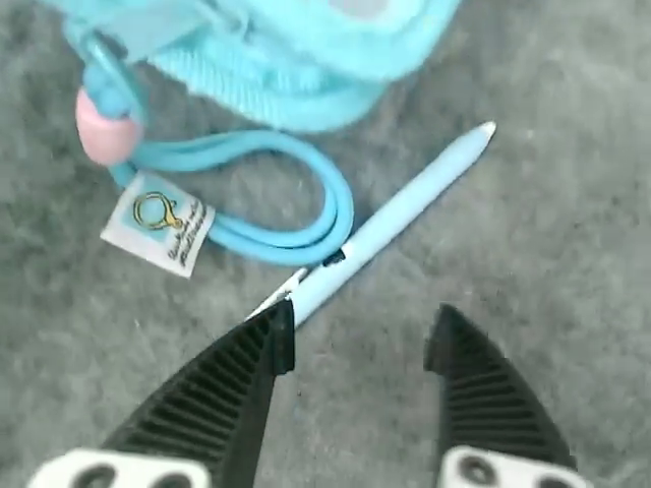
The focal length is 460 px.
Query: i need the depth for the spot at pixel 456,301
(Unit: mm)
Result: 171
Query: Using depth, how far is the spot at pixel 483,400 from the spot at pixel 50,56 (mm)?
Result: 185
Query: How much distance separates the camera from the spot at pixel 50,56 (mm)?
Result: 169
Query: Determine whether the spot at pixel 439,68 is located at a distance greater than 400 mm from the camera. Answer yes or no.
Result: No.
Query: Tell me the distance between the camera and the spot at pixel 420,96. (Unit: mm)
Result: 175
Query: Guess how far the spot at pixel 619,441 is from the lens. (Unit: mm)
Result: 170
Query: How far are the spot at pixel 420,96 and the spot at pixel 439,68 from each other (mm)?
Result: 13
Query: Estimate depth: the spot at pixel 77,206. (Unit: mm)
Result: 166
